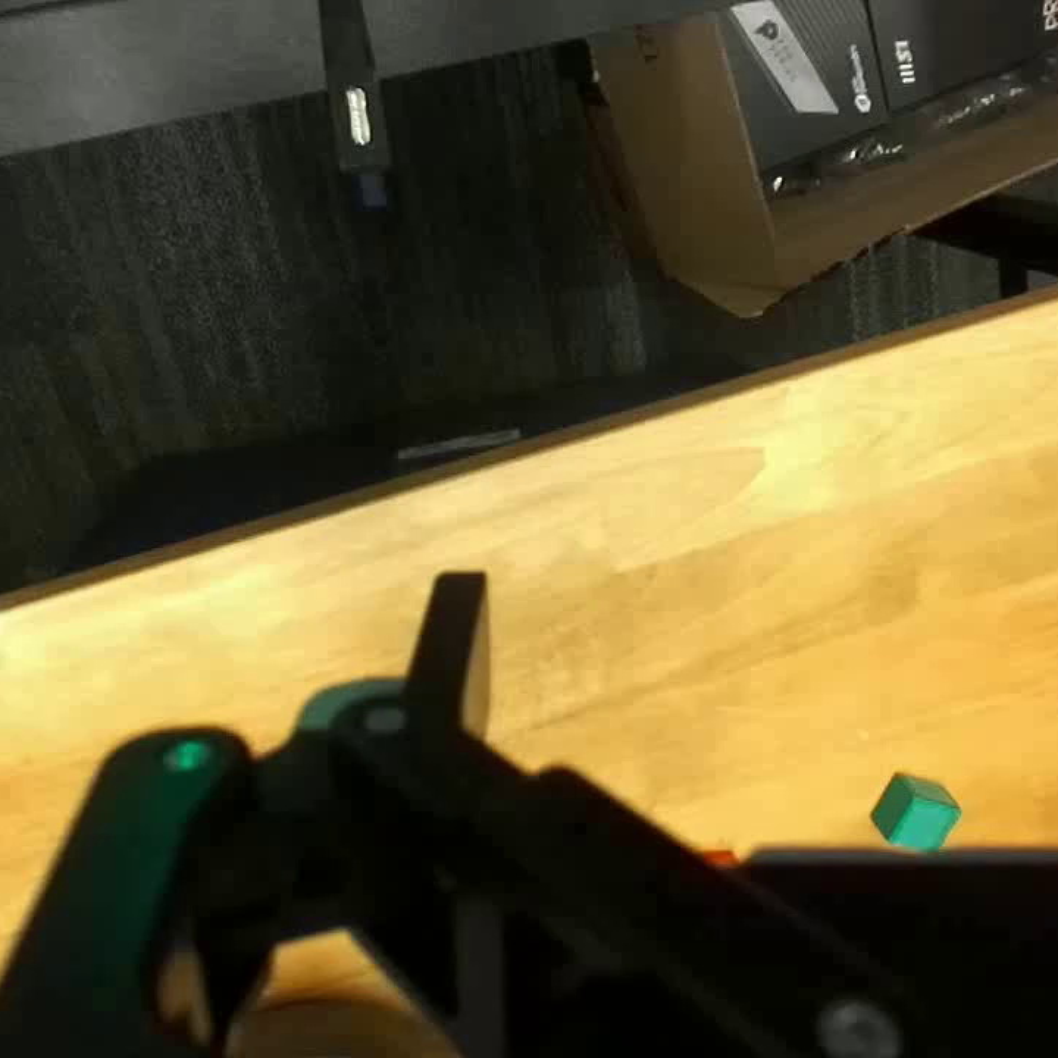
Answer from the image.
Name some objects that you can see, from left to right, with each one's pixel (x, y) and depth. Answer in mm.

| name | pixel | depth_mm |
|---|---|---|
| black product box | [805, 74] | 1016 |
| green cube | [913, 813] | 615 |

